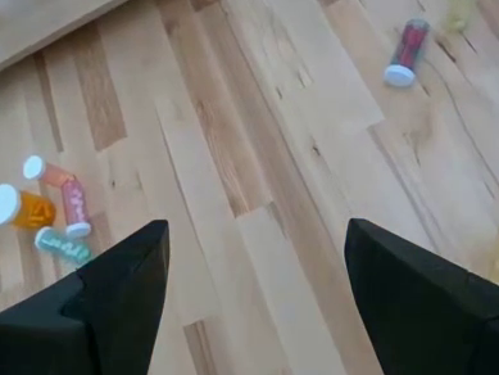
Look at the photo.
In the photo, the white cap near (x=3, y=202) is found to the left of the gripper.
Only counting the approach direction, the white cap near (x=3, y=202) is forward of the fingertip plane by 31 centimetres.
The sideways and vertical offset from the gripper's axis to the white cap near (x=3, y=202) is 24 centimetres left and 14 centimetres down.
